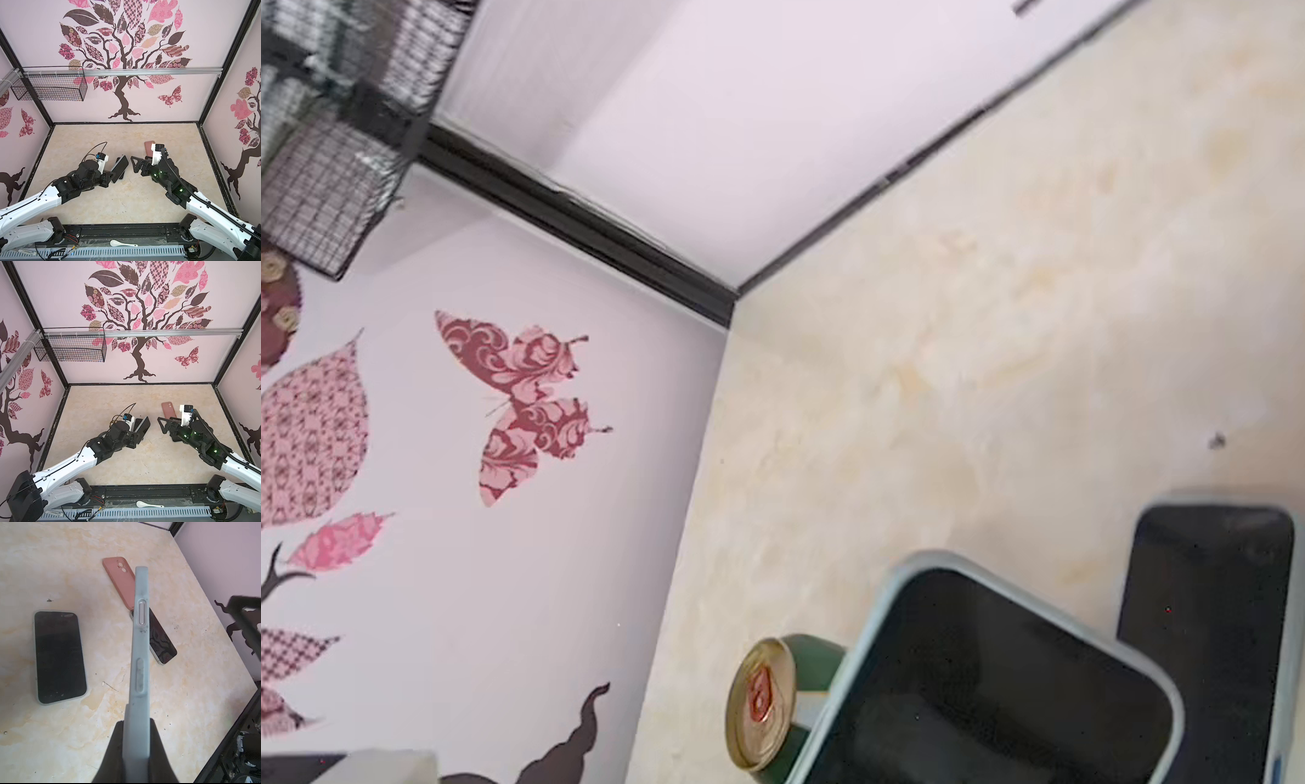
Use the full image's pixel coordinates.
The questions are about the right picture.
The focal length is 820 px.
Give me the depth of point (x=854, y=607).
52.2 cm
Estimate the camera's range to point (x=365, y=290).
76.0 cm
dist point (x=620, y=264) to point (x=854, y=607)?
49.8 cm
